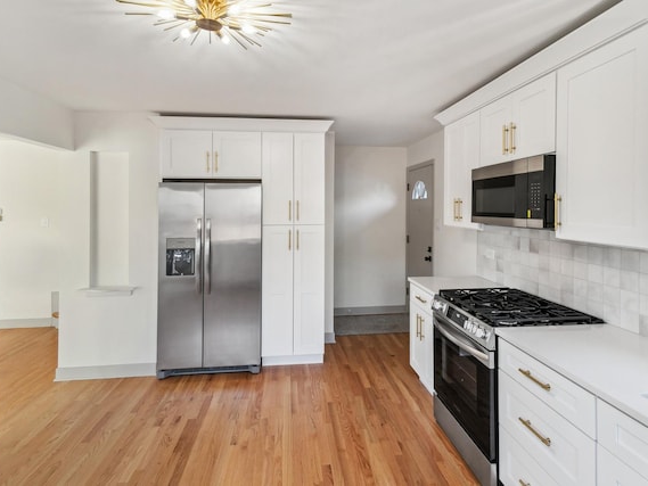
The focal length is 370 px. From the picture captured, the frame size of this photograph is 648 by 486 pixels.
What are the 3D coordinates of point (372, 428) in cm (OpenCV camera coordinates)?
(35, 131, 260)

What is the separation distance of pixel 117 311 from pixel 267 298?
1.39m

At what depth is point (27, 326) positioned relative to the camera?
4.84m

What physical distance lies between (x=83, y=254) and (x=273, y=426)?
7.82 feet

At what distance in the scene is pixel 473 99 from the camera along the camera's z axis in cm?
270

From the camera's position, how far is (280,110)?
133 inches

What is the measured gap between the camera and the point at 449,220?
3213 mm

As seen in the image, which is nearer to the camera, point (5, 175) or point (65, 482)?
point (65, 482)

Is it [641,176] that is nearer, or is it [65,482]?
[641,176]

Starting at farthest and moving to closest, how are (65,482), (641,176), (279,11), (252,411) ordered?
(252,411)
(65,482)
(279,11)
(641,176)

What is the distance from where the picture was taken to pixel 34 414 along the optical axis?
281 centimetres

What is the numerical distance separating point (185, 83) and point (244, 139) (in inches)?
35.4

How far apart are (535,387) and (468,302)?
2.59 feet

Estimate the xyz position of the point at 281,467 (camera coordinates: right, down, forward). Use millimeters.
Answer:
(-250, 1339, 2209)

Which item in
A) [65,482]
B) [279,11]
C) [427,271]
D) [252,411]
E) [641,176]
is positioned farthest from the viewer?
[427,271]

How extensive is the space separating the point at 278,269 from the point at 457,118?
6.88 feet

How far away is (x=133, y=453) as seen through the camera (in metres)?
2.36

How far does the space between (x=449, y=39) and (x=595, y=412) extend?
1.86 m

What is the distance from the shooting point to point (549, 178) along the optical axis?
1.95 m

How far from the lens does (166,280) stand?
3.39 m

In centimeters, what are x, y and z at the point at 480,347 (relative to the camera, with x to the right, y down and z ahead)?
(86, 57, 201)

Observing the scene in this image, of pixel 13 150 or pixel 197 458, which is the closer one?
pixel 197 458

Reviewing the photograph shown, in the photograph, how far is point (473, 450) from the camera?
2115 mm
